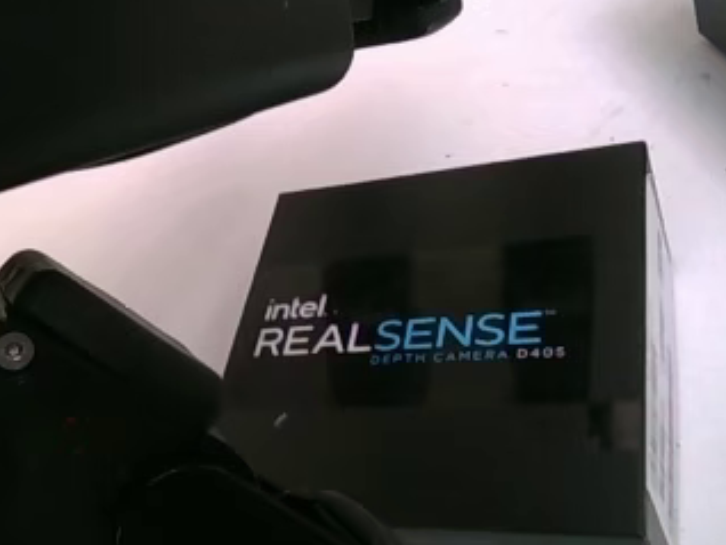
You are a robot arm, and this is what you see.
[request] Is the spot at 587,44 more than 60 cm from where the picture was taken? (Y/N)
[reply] N
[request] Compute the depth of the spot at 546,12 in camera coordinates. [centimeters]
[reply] 27.2
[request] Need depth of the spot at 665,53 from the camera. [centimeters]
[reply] 24.6
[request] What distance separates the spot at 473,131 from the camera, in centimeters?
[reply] 25.4
